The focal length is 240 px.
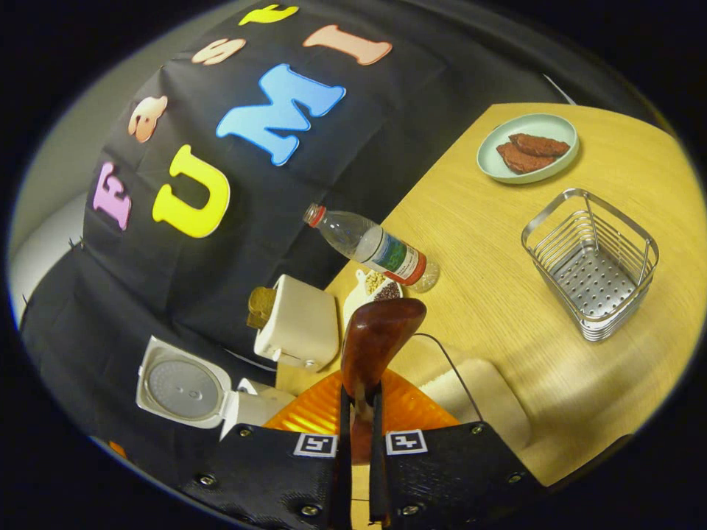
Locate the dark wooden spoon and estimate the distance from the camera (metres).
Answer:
[378, 340], 0.086 metres

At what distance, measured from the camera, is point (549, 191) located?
23.3cm

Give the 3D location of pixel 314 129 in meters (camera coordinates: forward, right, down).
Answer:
(0.629, -0.127, -0.487)

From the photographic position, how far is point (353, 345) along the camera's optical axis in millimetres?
89

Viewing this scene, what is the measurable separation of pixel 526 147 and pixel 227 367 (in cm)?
142.0

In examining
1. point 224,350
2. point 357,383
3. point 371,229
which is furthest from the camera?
point 224,350

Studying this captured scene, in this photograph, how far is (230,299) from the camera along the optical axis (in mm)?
953

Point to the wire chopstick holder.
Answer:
(589, 261)

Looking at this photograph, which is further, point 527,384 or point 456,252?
point 456,252

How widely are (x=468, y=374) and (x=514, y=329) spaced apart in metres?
0.077

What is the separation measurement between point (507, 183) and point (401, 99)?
0.516m

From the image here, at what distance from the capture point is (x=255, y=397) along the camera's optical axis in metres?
0.316

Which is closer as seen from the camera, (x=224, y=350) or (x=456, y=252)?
(x=456, y=252)

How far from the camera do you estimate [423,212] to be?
1.671 feet

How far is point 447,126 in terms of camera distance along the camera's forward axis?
605mm

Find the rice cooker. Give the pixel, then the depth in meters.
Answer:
(191, 386), 0.459 meters

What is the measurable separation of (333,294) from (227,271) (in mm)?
513

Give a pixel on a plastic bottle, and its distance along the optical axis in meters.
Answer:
[375,246], 0.310 meters

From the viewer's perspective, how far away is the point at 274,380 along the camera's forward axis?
1.073 meters

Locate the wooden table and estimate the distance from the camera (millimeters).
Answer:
(490, 294), 266 millimeters

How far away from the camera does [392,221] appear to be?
61.5 cm

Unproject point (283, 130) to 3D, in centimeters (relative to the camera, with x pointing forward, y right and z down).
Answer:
(62.6, -22.7, -49.1)

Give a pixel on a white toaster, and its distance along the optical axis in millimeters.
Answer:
[298,324], 467 millimeters
